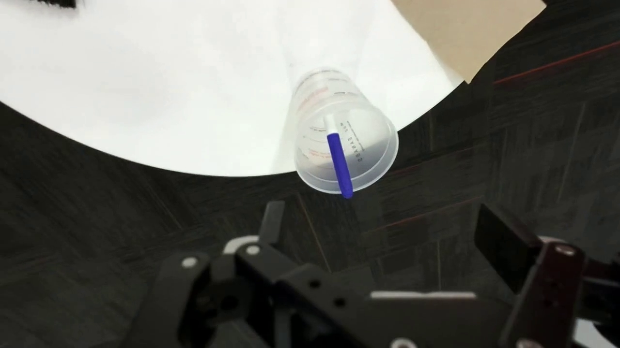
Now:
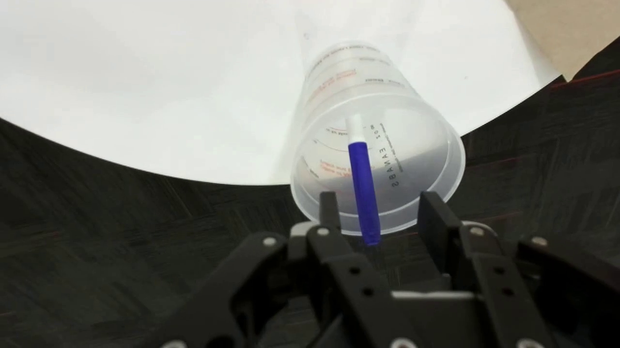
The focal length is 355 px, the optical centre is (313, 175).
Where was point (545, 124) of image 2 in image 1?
[493, 116]
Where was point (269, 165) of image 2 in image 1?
[269, 159]
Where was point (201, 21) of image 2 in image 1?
[221, 62]
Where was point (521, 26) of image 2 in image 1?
[433, 50]
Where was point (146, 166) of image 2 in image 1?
[178, 166]
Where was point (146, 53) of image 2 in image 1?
[182, 85]
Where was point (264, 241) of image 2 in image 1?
on the gripper
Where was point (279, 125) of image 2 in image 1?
[275, 128]
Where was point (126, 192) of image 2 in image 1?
[118, 210]
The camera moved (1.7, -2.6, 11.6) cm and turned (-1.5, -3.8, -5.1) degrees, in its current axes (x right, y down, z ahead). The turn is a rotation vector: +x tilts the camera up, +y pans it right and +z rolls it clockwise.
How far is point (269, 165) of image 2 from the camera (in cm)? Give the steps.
Match in image 1: (269, 159)
Lens distortion: small
Corrected for the turn = (269, 159) rotated by (1.5, 3.8, 5.1) degrees = (295, 147)
Parallax in x = 295 - 269 = 26 px
Pixels from centre = 295 - 313 = -18 px
Depth = (focal length * move right - pixels from centre * move ahead) / parallax = (355 * 1.7 - (-18) * 11.6) / 26 = (603.5 - (-208.8)) / 26 = 812.3 / 26 = 31.2 cm
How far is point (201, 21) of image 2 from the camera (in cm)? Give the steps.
Match in image 1: (221, 62)
Lens distortion: small
Corrected for the turn = (221, 62) rotated by (1.5, 3.8, 5.1) degrees = (256, 47)
Parallax in x = 256 - 201 = 55 px
Pixels from centre = 256 - 313 = -57 px
Depth = (focal length * move right - pixels from centre * move ahead) / parallax = (355 * 1.7 - (-57) * 11.6) / 55 = (603.5 - (-661.2)) / 55 = 1264.7 / 55 = 23.0 cm
